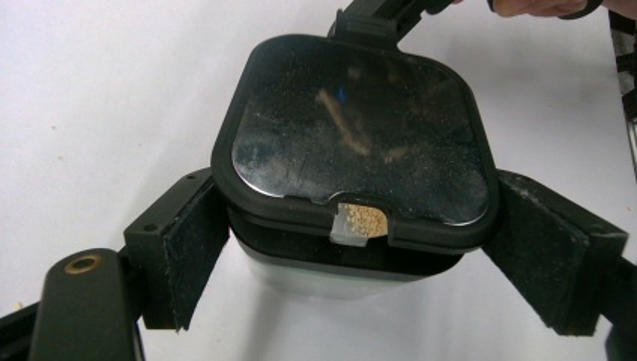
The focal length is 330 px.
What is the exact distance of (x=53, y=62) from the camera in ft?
0.661

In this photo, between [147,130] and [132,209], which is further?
[147,130]

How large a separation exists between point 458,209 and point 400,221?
0.59 inches

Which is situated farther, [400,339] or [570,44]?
[570,44]

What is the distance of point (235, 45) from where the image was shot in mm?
223

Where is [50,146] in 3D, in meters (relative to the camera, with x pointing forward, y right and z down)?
(0.179, -0.148, -0.019)

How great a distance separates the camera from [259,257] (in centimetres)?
8.1

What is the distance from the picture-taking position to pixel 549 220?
7.1cm

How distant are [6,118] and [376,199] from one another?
0.729ft

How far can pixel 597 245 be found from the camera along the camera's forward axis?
0.208 feet

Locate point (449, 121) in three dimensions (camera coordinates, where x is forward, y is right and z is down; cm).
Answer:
(8.7, 3.5, -1.6)

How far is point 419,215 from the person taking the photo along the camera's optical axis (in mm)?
73

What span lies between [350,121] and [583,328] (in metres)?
0.069

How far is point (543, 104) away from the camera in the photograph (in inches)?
9.05

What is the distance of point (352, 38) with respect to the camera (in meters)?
0.102

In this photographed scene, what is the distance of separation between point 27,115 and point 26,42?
5.7cm

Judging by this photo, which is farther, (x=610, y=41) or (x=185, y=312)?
(x=610, y=41)

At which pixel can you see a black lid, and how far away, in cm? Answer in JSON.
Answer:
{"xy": [353, 139], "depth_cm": 8.0}
